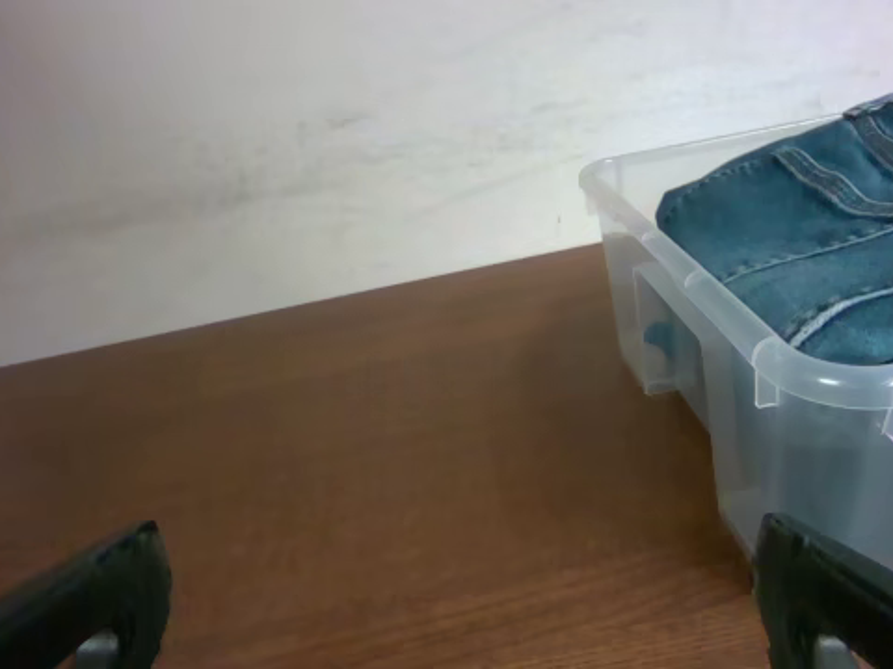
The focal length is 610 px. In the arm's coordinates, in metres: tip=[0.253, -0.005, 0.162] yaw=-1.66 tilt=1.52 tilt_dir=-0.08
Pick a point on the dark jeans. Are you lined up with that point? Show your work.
Dark jeans: at (869, 229)
Spot straight below the gripper: below the picture
Gap right in the picture ≈ 0.176 m
Gap up in the picture ≈ 0.190 m
Picture right, in the arm's axes = (cos(yaw), sin(yaw)) = (cos(-1.66), sin(-1.66)) = (-0.089, -0.996)
Picture up, in the arm's axes = (-sin(yaw), cos(yaw)) = (0.996, -0.089)
Move = gap right × picture right + gap up × picture up = 0.176 × (-0.089, -0.996) + 0.190 × (0.996, -0.089) = (0.174, -0.192) m
Target = tip + move = (0.253, -0.005) + (0.174, -0.192) = (0.427, -0.197) m
Length of the move = √(0.174² + (-0.192)²) = 0.259 m
Lined up (within 0.02 m)? 0.259 ≥ 0.02, so no
